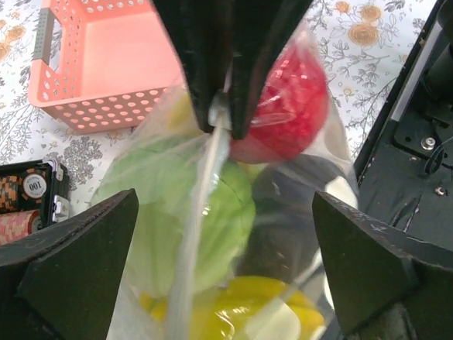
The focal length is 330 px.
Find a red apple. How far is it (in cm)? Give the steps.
Location: (291, 111)
Opposite edges: (261, 163), (317, 59)
Apparent size = sqrt((317 - 261)**2 + (163 - 59)**2) = 118 px
Actual size ~ 6.1 cm
Depth = focal length * actual size / apparent size = 330 * 6.1 / 118 = 17.1 cm
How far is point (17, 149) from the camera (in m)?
0.42
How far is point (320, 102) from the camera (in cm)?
16.8
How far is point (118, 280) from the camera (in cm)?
12.6
